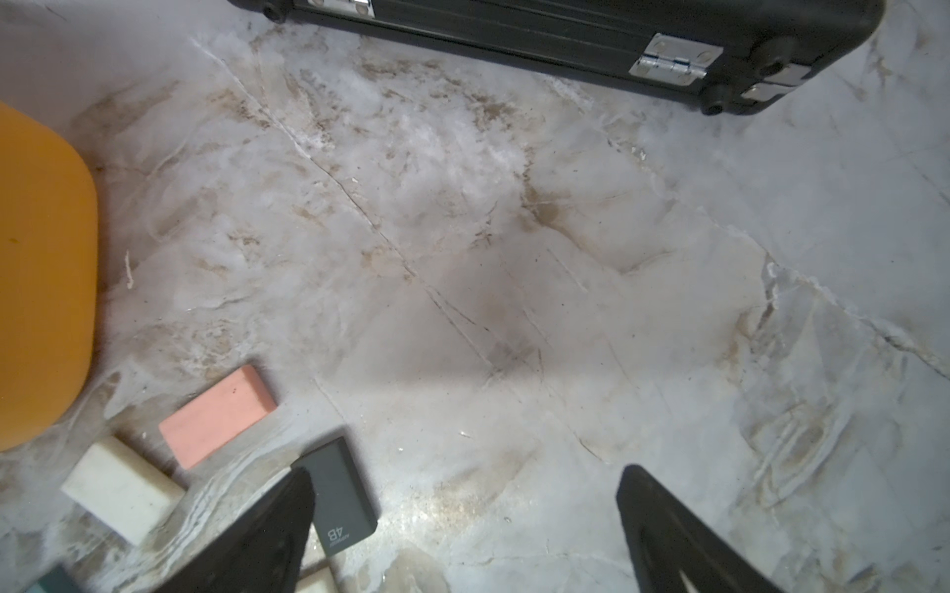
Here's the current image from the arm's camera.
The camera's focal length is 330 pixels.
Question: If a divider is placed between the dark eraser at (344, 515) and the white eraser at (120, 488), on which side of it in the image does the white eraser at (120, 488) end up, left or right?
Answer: left

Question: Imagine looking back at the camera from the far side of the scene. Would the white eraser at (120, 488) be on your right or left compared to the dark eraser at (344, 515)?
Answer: right

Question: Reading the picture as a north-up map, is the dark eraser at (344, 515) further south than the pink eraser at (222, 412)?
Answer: yes

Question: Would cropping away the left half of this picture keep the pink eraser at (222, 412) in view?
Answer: no

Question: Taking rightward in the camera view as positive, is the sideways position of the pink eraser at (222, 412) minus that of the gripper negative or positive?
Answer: negative

